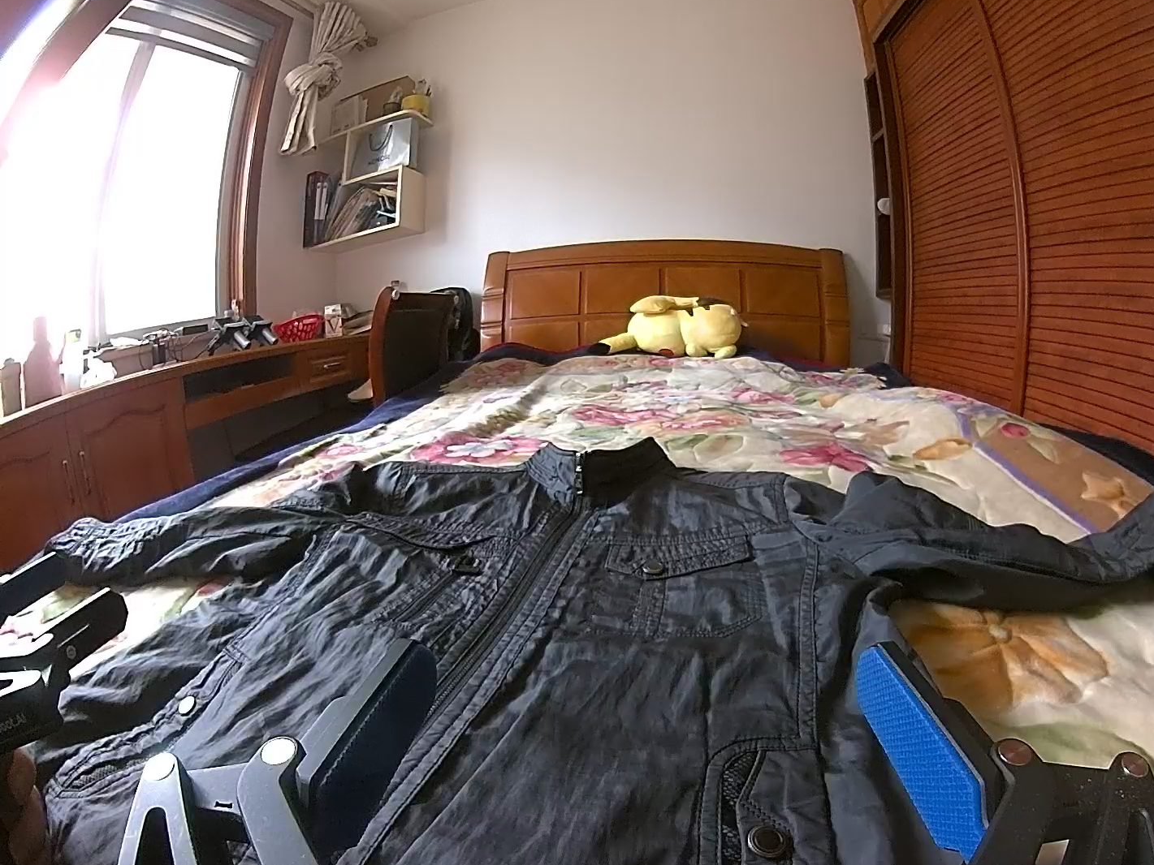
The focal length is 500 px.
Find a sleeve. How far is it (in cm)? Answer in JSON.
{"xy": [900, 532], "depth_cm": 36.7}
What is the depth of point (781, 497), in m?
0.509
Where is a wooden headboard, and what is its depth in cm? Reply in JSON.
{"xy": [561, 299], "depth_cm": 210.3}
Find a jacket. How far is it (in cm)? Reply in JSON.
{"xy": [642, 631], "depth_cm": 31.3}
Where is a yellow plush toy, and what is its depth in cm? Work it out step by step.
Location: (697, 328)
Endpoints: (628, 323), (741, 330)
Apparent size = √((741 − 628)² + (330 − 323)²) = 113 px
Physical size ≈ 44.1 cm
Distance from the camera = focal length × physical size / apparent size = 500 × 44.1 / 113 = 195.1 cm
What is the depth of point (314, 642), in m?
0.289
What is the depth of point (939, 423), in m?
0.783
